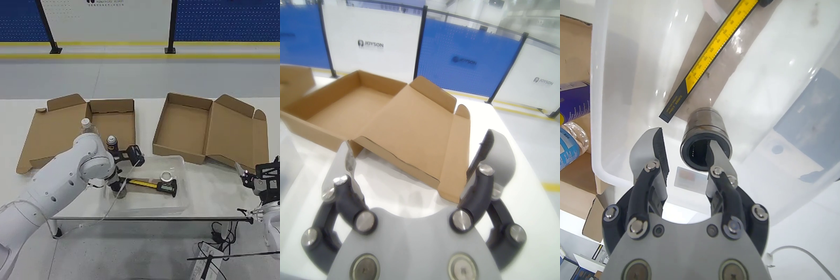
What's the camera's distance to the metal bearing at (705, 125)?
around 129 mm
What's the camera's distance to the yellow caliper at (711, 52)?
around 137 mm
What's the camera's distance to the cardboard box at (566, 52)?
around 139 mm
